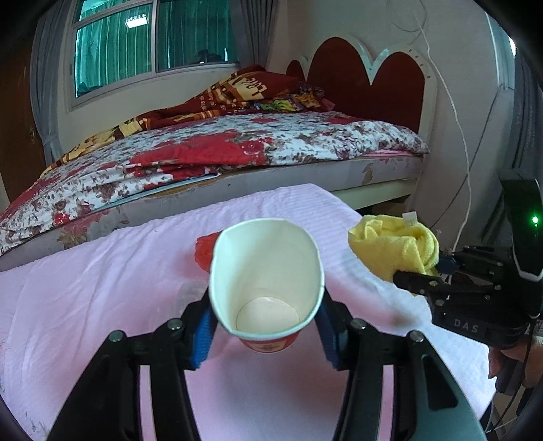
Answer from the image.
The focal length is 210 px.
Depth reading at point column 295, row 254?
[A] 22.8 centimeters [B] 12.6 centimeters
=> B
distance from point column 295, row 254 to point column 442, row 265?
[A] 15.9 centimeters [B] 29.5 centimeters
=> A
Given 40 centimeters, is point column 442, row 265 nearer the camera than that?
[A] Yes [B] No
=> A
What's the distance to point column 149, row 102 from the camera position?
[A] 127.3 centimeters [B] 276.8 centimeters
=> A
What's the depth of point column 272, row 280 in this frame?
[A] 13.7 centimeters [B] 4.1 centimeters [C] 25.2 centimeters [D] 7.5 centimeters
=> A
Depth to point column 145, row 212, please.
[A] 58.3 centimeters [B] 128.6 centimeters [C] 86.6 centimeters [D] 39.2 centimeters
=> D
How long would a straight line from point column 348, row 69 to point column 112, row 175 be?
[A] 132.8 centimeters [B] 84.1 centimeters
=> A
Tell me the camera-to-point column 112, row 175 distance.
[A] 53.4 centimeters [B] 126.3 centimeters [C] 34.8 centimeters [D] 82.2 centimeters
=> C
